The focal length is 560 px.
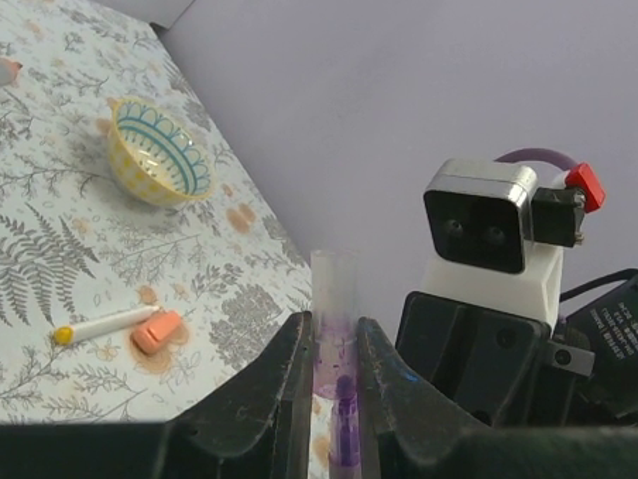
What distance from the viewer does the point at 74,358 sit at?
0.388 m

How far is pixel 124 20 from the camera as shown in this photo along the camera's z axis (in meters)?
0.802

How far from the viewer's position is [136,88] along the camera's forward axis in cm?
70.8

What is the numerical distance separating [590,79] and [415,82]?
225 millimetres

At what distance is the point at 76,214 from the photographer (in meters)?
0.480

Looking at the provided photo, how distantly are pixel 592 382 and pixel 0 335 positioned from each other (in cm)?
34.9

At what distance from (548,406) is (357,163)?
622 mm

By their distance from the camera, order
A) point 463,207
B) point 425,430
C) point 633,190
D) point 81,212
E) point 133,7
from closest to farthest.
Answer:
point 425,430 < point 463,207 < point 81,212 < point 633,190 < point 133,7

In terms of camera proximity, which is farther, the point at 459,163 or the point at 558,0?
the point at 558,0

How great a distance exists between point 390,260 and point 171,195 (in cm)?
37.0

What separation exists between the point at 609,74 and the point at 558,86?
0.198 ft

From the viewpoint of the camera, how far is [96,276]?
454 millimetres

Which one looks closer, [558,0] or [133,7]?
[558,0]

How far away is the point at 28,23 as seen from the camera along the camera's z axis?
1.977ft

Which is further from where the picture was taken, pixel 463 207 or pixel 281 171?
pixel 281 171

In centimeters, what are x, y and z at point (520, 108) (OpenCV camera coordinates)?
(26.4, -17.2, 72.3)

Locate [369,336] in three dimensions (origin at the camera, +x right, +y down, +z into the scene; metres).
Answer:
(0.011, 0.022, 0.121)

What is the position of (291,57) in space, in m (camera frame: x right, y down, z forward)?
(-0.040, -0.271, 0.839)

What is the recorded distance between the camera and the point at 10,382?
1.118ft

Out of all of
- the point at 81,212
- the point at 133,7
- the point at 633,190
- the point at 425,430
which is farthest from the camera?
the point at 133,7

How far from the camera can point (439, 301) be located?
8.77 inches

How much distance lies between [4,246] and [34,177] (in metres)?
0.088

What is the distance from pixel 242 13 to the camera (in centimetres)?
86.6
